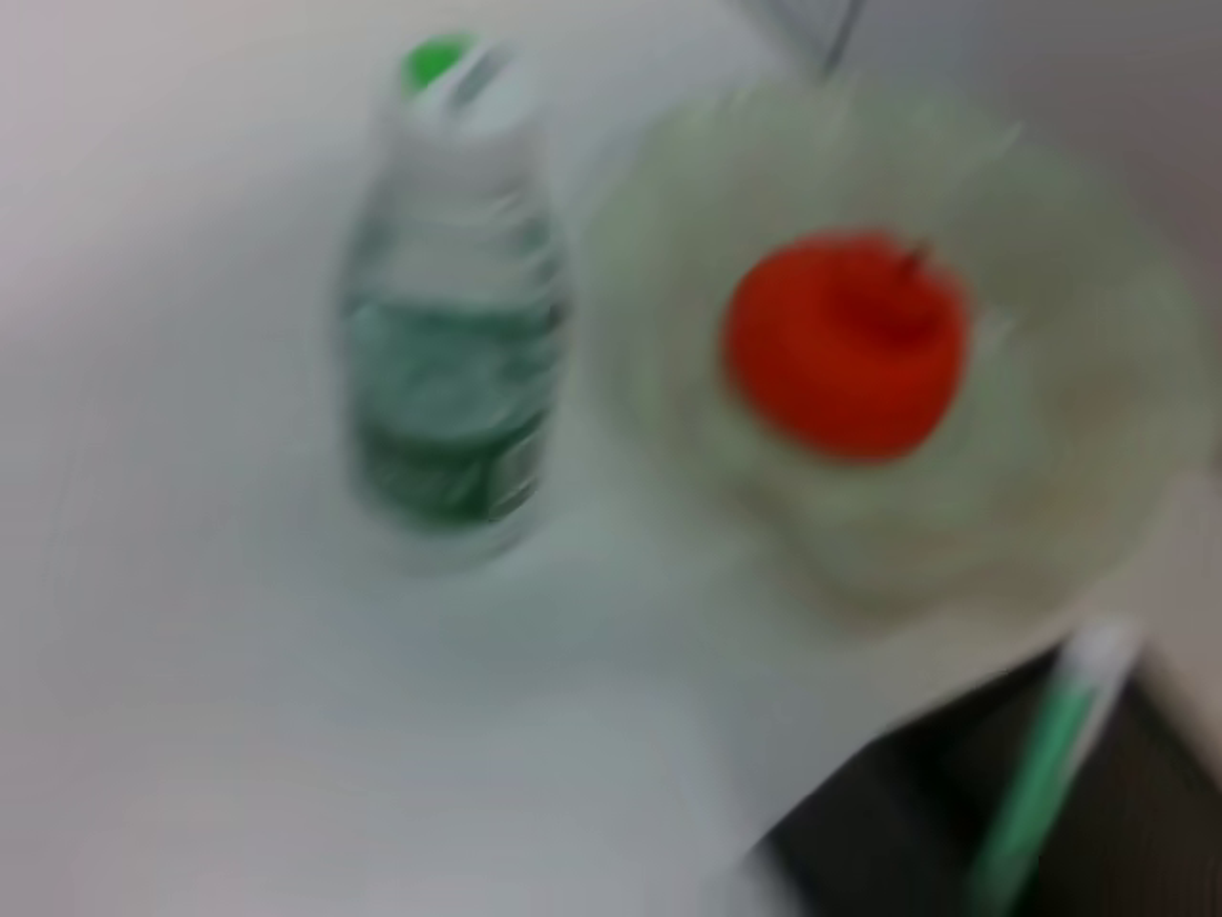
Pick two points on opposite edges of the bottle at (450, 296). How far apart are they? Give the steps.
Real span ≈ 5.4 cm
Edge pixels: (343, 285), (565, 309)
Apparent span = √((565 - 343)² + (309 - 285)²) = 223 px
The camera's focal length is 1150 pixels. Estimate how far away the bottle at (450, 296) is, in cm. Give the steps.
Depth = focal length · real span / apparent span = 1150 · 5.4 / 223 = 27.8 cm
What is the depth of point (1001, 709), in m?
0.259
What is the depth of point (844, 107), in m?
0.440
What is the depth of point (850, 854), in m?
0.271
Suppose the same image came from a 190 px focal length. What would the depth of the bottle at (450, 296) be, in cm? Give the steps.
Depth = focal length · real span / apparent span = 190 · 5.4 / 223 = 4.6 cm
